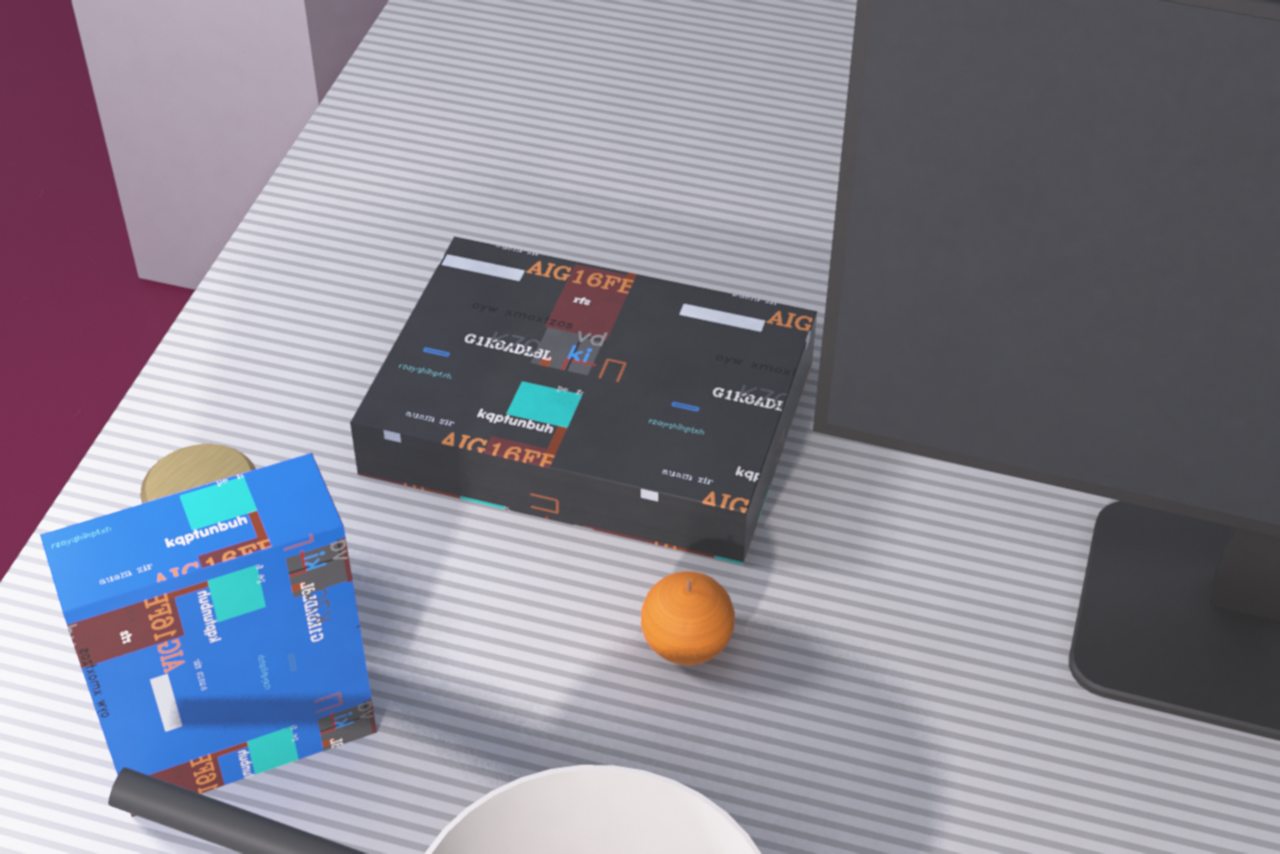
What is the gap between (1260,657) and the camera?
4.127 feet

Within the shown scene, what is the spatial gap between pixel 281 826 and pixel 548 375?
1.433ft

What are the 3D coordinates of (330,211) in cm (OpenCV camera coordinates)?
(-25.1, -17.5, 157.4)

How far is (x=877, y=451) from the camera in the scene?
1395 millimetres

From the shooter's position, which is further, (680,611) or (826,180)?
(826,180)

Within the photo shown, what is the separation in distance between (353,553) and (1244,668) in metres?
0.59

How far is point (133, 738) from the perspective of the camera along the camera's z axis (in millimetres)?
1130

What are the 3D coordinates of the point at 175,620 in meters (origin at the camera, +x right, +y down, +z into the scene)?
(-0.257, 0.107, 1.076)

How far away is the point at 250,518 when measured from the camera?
1.08 meters

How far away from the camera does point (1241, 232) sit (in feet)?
3.48

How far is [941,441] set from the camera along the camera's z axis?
4.075 feet

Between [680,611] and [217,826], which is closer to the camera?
[217,826]

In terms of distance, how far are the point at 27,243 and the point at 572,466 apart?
62.98 inches

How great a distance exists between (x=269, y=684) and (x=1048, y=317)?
50.8 centimetres

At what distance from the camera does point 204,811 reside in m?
1.03

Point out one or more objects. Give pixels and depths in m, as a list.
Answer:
- box [589,398]: 1.352 m

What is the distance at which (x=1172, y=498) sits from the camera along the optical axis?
3.989 ft

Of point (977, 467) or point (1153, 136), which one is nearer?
point (1153, 136)
